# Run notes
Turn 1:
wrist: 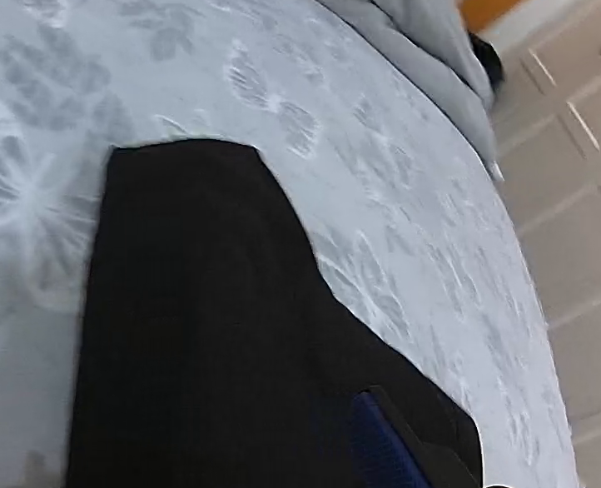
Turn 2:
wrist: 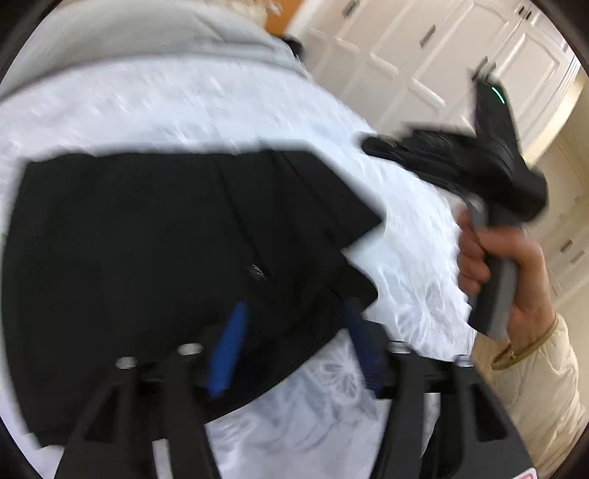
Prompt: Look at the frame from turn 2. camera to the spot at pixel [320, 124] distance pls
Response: 0.503 metres

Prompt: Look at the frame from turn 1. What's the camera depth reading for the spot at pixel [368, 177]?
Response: 0.574 metres

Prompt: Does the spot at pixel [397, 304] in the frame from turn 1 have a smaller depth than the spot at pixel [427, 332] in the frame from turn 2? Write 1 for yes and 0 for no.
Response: 0

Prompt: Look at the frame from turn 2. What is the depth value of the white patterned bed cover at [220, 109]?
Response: 0.341 metres

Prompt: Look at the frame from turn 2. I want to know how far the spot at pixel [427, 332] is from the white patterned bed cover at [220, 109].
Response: 0.476 metres

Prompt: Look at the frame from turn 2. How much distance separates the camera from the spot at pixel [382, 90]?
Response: 1.211 metres

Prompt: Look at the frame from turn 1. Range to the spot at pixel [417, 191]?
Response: 0.698 metres

